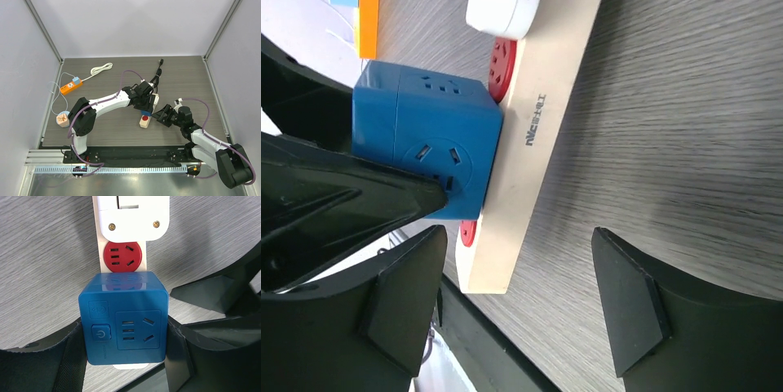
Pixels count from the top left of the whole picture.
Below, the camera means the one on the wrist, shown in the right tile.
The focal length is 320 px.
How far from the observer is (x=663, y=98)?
0.138 meters

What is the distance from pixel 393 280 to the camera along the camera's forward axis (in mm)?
90

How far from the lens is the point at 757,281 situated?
0.117m

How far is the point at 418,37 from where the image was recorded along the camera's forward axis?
397 millimetres

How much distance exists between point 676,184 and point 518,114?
7.6cm

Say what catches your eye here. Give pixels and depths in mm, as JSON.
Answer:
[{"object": "cream socket strip", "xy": [534, 122], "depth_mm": 146}, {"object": "cube", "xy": [424, 151], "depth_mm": 135}]

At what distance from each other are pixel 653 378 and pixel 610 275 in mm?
42

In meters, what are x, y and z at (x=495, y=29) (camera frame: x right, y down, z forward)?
(-0.010, -0.060, 0.116)

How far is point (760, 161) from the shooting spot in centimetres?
11.1

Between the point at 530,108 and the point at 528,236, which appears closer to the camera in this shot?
the point at 530,108

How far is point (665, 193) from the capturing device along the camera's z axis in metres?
0.144

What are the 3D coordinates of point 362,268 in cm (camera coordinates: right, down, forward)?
(-4.6, 2.1, 9.1)

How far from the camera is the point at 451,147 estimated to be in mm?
138

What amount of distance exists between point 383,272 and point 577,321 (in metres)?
0.160

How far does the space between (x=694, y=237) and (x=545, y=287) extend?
12.7cm

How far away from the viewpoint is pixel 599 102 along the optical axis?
16.8 centimetres

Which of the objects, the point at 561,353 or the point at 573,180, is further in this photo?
the point at 561,353

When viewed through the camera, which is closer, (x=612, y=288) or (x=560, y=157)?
(x=612, y=288)
